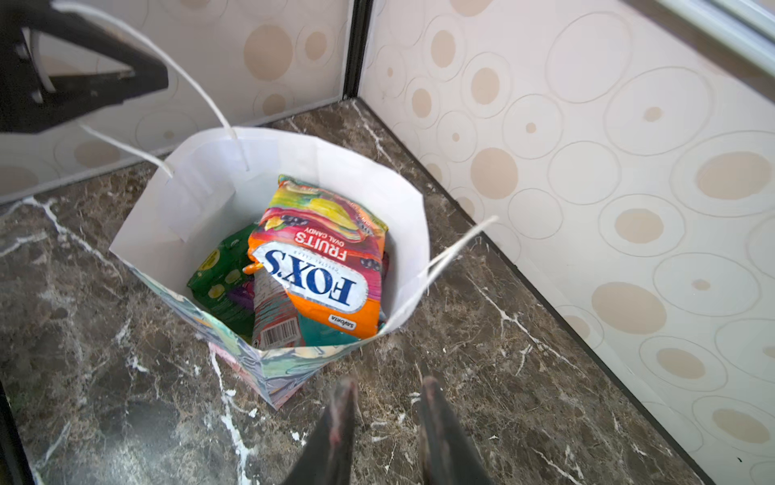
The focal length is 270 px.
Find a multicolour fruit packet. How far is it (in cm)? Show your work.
Position in the image: (316, 241)
Edge pixels: (253, 230), (381, 279)
Size in pixels = √((381 − 253)² + (279 − 230)²) = 137 px
True size ≈ 11.4 cm
Distance = focal length × true size ÷ size in pixels = 270 × 11.4 ÷ 137 = 22.5 cm
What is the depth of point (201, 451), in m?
0.327
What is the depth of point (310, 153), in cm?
27.0
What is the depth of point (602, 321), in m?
0.536
